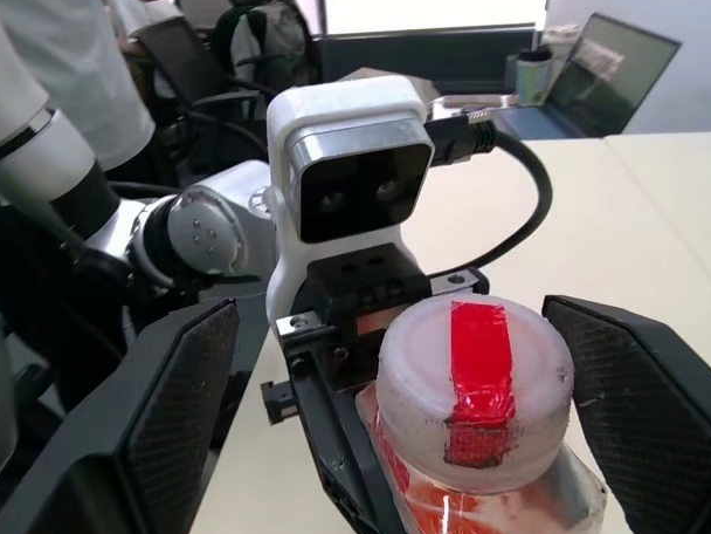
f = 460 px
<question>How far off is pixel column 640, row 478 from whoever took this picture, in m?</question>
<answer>Depth: 0.072 m.</answer>
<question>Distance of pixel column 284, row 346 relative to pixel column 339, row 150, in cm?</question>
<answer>My estimate is 6.4 cm.</answer>
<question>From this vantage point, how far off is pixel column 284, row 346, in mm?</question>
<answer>I'd say 148 mm.</answer>
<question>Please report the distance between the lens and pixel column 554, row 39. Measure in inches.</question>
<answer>40.7 in.</answer>
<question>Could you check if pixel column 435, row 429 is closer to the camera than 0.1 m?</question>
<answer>yes</answer>
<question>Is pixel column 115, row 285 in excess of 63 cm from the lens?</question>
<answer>no</answer>
